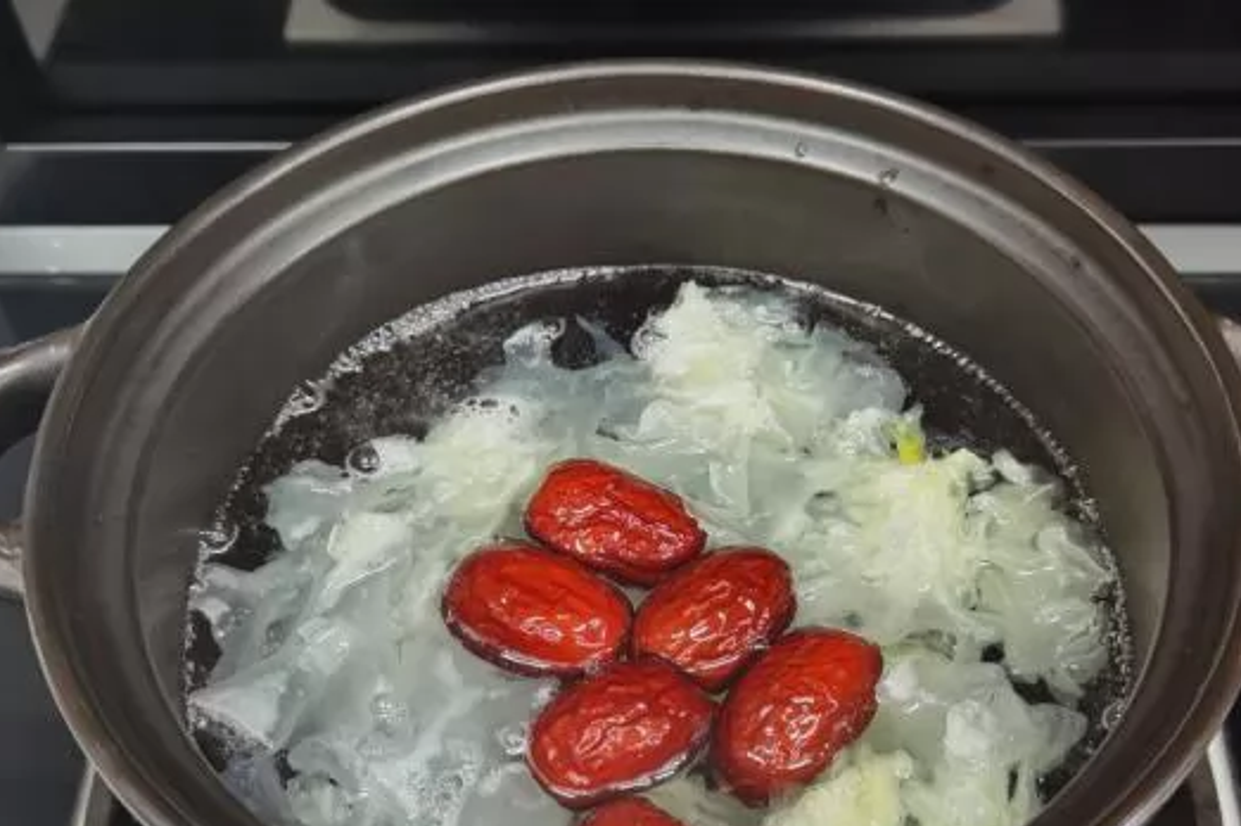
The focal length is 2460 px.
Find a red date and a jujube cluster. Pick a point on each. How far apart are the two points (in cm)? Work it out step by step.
Red date: at (535, 611), depth ≈ 52.5 cm
Jujube cluster: at (651, 689), depth ≈ 51.3 cm
Offset in the image plane ≈ 3.0 cm
Depth offset = 52.5 - 51.3 = 1.2 cm
Distance = √(offset in the image plane² + depth offset²) = √(3.0² + 1.2²) = 3.2 cm
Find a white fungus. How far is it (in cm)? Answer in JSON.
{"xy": [746, 483], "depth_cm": 56.6}
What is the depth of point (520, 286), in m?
0.58
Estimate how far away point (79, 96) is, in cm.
66.6
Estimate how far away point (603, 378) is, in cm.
58.4
